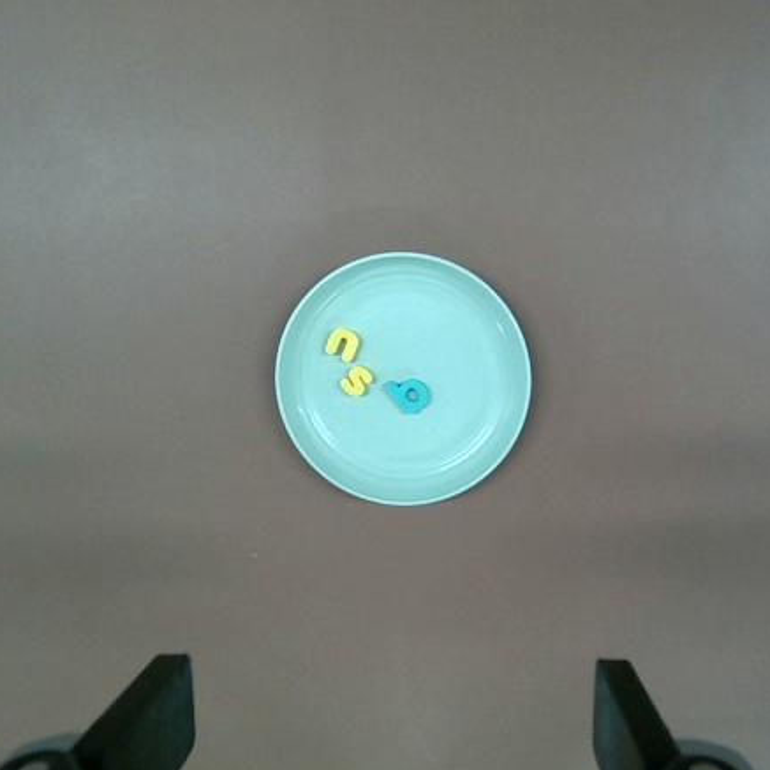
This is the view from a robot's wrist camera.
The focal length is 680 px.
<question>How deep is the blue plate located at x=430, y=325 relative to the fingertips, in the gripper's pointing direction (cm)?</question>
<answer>38.7 cm</answer>
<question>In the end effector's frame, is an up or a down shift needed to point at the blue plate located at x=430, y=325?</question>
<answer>up</answer>
